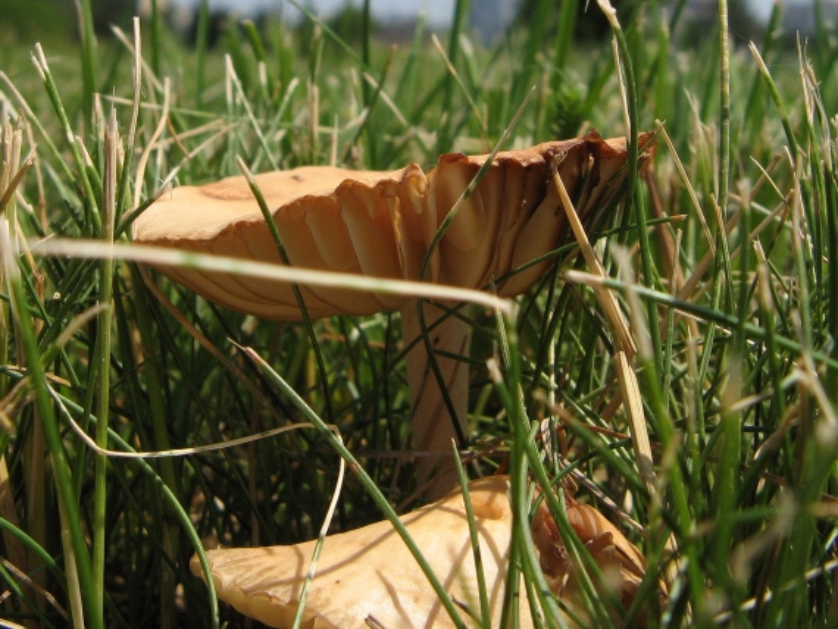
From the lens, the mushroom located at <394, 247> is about 5 inches away.
